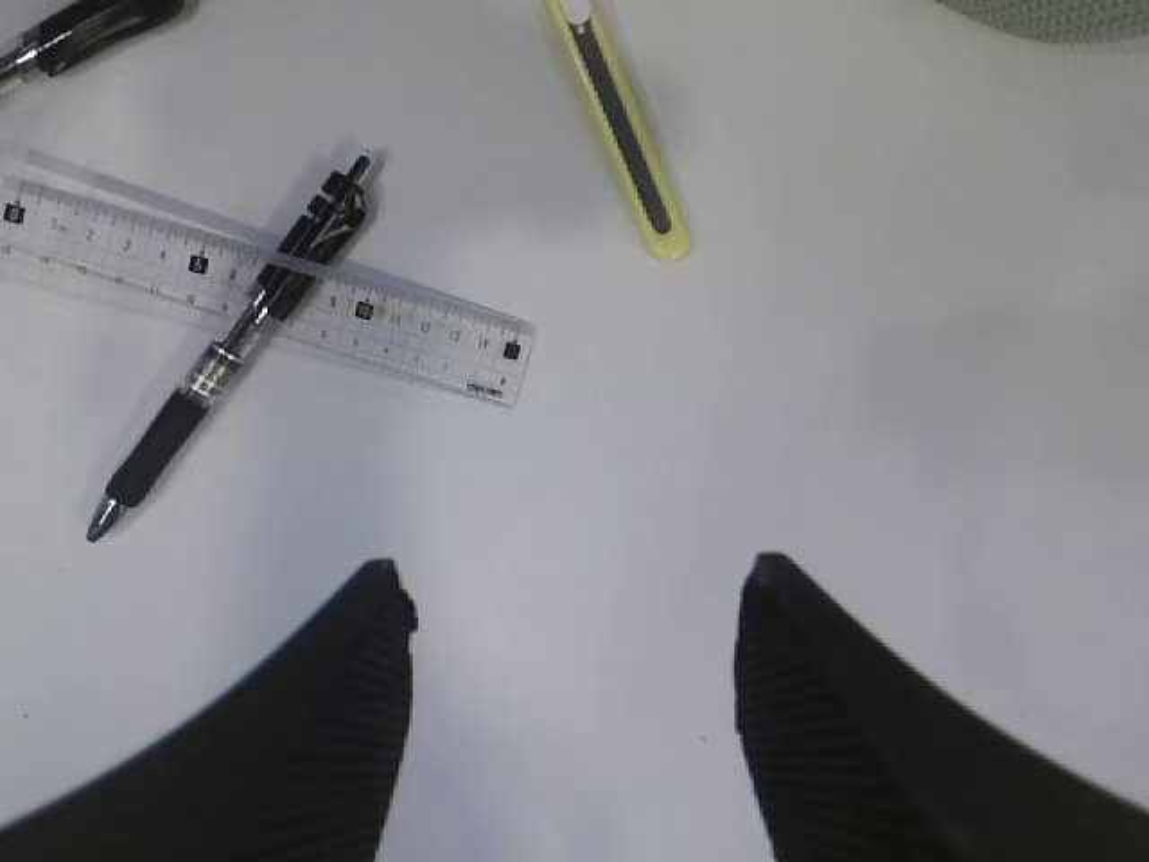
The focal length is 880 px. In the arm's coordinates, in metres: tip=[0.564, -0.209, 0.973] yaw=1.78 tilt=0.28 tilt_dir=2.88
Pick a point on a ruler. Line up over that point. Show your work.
Ruler: at (74, 243)
Where the gripper would land: (491, 379)
Error right in the picture ≈ -0.120 m
Error up in the picture ≈ 0.045 m
Picture right, in the arm's axes = (cos(yaw), sin(yaw)) = (cos(1.78), sin(1.78)) = (-0.208, 0.978)
Picture up, in the arm's axes = (-sin(yaw), cos(yaw)) = (-0.978, -0.208)
Move = error right · picture right + error up · picture up = -0.120 · (-0.208, 0.978) + 0.045 · (-0.978, -0.208) = (-0.019, -0.127) m
Target = tip + move = (0.564, -0.209) + (-0.019, -0.127) = (0.545, -0.336) m
Length of the move = √((-0.019)² + (-0.127)²) = 0.128 m
Lined up before moving (within 0.02 m)? 0.128 ≥ 0.02, so no
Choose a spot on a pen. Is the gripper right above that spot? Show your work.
Pen: at (333, 219)
Where the gripper would land: (491, 379)
Error right in the picture ≈ -0.048 m
Error up in the picture ≈ 0.052 m
Picture right, in the arm's axes = (cos(yaw), sin(yaw)) = (cos(1.78), sin(1.78)) = (-0.208, 0.978)
Picture up, in the arm's axes = (-sin(yaw), cos(yaw)) = (-0.978, -0.208)
Move = error right · picture right + error up · picture up = -0.048 · (-0.208, 0.978) + 0.052 · (-0.978, -0.208) = (-0.041, -0.058) m
Target = tip + move = (0.564, -0.209) + (-0.041, -0.058) = (0.523, -0.267) m
Length of the move = √((-0.041)² + (-0.058)²) = 0.071 m
Lined up (within 0.02 m)? 0.071 ≥ 0.02, so no
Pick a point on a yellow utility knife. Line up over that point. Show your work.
Yellow utility knife: at (616, 112)
Where the gripper would land: (491, 379)
Error right in the picture ≈ 0.043 m
Error up in the picture ≈ 0.087 m
Picture right, in the arm's axes = (cos(yaw), sin(yaw)) = (cos(1.78), sin(1.78)) = (-0.208, 0.978)
Picture up, in the arm's axes = (-sin(yaw), cos(yaw)) = (-0.978, -0.208)
Move = error right · picture right + error up · picture up = 0.043 · (-0.208, 0.978) + 0.087 · (-0.978, -0.208) = (-0.094, 0.024) m
Target = tip + move = (0.564, -0.209) + (-0.094, 0.024) = (0.470, -0.185) m
Length of the move = √((-0.094)² + 0.024²) = 0.097 m
Lined up before moving (within 0.02 m)? 0.097 ≥ 0.02, so no
